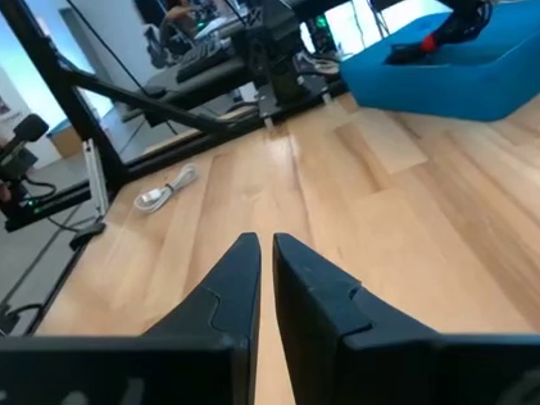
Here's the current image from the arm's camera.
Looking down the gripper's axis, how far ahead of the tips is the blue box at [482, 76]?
~32.8 centimetres.
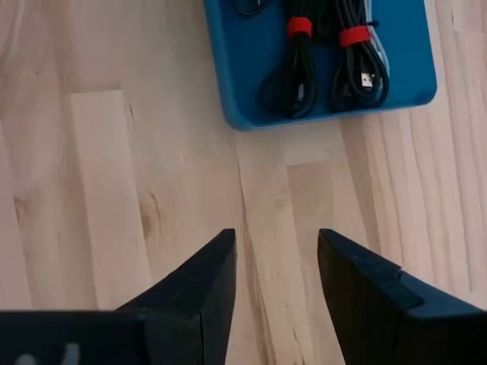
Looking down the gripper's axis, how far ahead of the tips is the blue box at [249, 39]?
~23.9 centimetres.
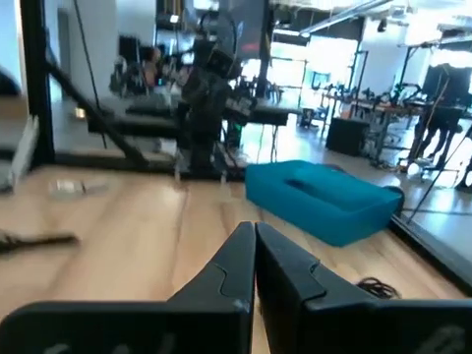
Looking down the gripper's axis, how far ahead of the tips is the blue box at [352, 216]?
~35.2 centimetres.
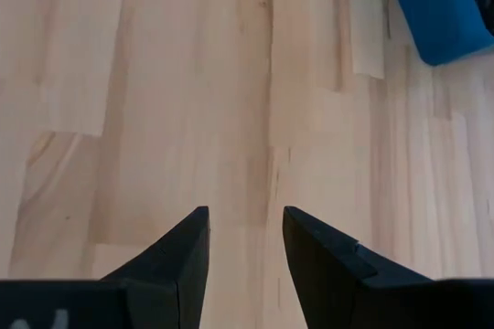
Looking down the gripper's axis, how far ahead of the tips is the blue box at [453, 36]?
~24.2 centimetres.
